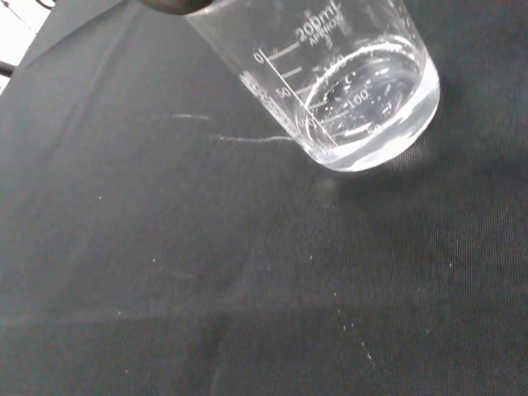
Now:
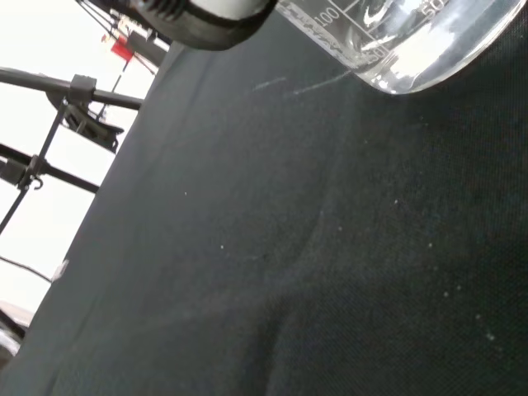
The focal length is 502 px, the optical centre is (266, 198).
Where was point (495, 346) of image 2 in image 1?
[373, 360]
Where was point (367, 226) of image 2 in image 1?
[290, 271]
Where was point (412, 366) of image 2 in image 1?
[323, 369]
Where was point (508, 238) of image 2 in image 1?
[383, 298]
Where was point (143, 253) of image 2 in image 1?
[50, 248]
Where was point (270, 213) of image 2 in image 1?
[203, 241]
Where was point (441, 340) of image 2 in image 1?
[342, 354]
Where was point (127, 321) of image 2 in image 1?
[41, 312]
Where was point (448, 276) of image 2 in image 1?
[347, 316]
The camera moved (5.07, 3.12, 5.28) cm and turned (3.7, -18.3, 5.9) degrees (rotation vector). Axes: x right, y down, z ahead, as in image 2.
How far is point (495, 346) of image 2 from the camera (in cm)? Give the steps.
Match in image 1: (373, 360)
Lens distortion: small
Corrected for the turn = (373, 360) rotated by (-3.7, 18.3, -5.9) degrees = (587, 400)
Disparity in x = 587 − 495 = 92 px
Pixels from centre = 587 − 266 = 321 px
Depth = (focal length × move right − pixels from centre × move ahead) ÷ disparity = (502 × 5.07 − 321 × 5.28) ÷ 92 = (2545.14 − 1694.88) ÷ 92 = 850.26 ÷ 92 = 9.2 cm
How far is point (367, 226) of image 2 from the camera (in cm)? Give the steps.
Match in image 1: (290, 271)
Lens distortion: small
Corrected for the turn = (290, 271) rotated by (-3.7, 18.3, -5.9) degrees = (470, 299)
Disparity in x = 470 − 367 = 103 px
Pixels from centre = 470 − 266 = 204 px
Depth = (focal length × move right − pixels from centre × move ahead) ÷ disparity = (502 × 5.07 − 204 × 5.28) ÷ 103 = (2545.14 − 1077.12) ÷ 103 = 1468.02 ÷ 103 = 14.3 cm
